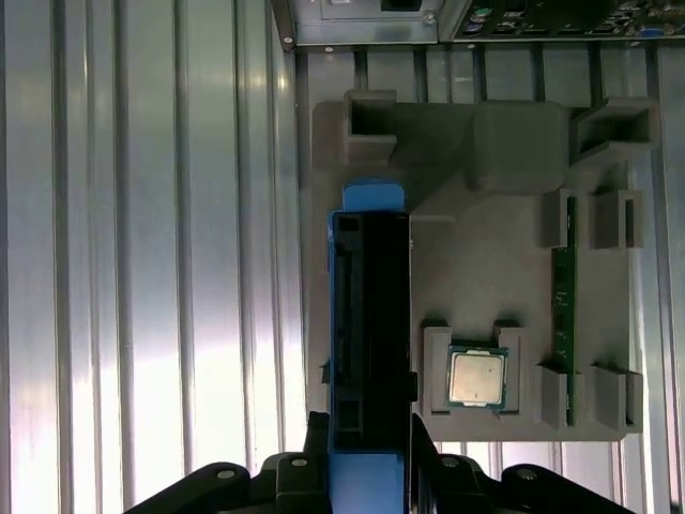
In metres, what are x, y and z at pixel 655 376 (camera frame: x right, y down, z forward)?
(0.209, 0.077, 0.280)

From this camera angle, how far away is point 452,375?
25.8 cm

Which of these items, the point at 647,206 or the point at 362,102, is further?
the point at 647,206

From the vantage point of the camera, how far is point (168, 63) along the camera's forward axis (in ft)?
0.90

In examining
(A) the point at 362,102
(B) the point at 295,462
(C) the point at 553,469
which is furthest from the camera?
(C) the point at 553,469

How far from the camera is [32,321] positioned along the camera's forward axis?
10.69 inches

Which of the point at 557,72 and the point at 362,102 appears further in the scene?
the point at 557,72

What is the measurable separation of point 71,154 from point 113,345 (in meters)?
0.13

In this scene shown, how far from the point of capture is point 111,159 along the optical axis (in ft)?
0.90

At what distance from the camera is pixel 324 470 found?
10.9 cm

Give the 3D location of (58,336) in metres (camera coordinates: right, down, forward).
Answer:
(-0.185, 0.049, 0.272)

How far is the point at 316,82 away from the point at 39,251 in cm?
21.1

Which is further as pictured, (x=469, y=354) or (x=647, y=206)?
(x=647, y=206)

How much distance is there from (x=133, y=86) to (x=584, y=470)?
392mm

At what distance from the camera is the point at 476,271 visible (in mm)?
270

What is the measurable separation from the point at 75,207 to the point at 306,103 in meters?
0.17

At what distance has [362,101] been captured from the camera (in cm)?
23.5

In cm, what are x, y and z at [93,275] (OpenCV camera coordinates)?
(-16.2, 0.9, 27.3)

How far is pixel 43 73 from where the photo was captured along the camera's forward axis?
274 mm

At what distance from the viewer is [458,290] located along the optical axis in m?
0.27

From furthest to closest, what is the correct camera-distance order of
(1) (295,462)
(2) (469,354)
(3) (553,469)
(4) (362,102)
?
(3) (553,469) → (2) (469,354) → (4) (362,102) → (1) (295,462)

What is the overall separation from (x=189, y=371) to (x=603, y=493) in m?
0.28

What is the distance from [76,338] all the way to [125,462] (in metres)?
0.09
